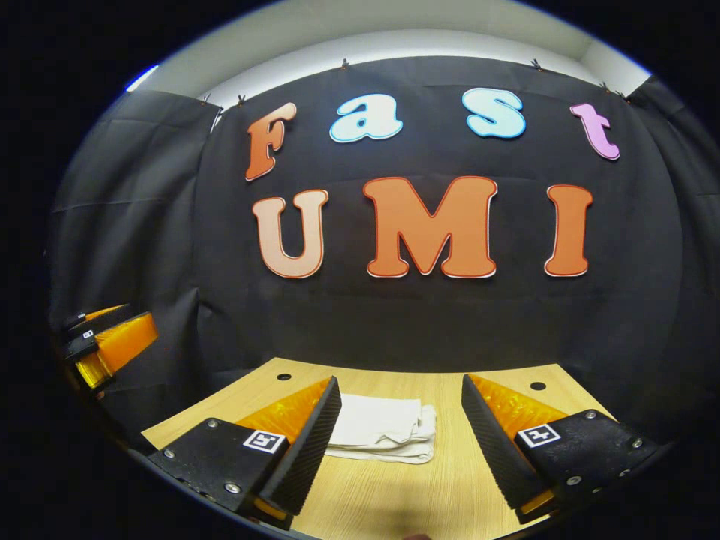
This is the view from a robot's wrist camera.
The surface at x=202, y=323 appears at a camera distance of 80.9 cm.
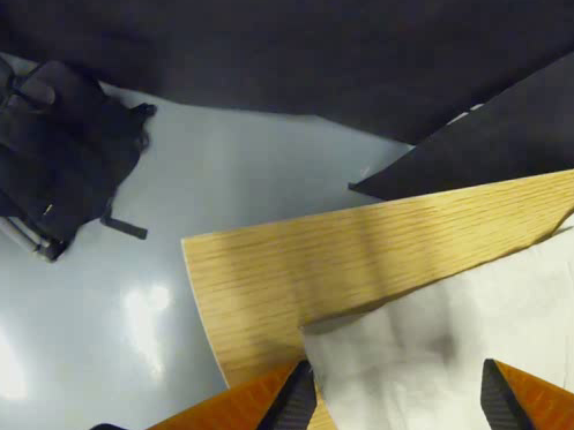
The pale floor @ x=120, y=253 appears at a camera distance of 77.9 cm.
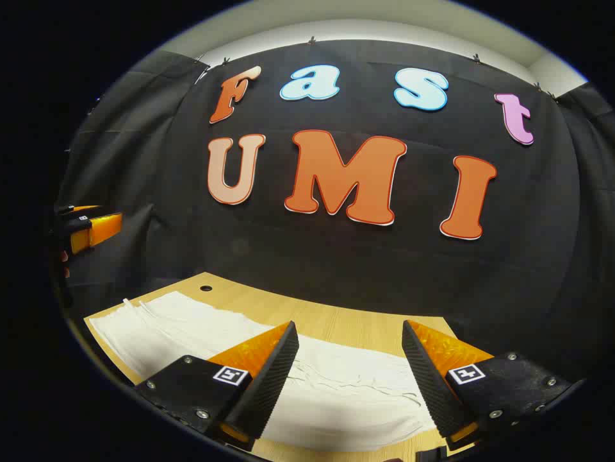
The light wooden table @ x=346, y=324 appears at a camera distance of 59.3 cm.
